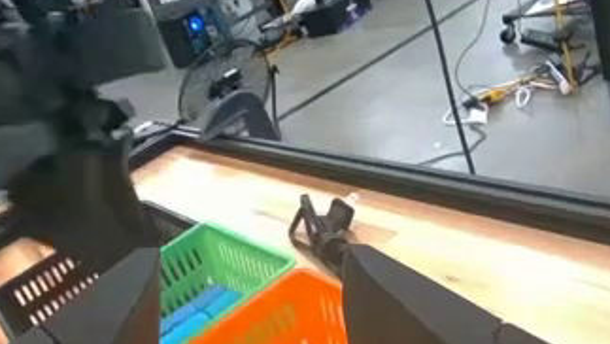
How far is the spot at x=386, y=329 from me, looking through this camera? 3.6in
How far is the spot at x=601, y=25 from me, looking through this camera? 95.5in
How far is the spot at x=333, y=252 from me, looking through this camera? 17.4in
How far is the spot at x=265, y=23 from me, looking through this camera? 206.3in
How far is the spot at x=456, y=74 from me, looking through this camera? 125.0in
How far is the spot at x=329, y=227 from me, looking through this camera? 18.3in
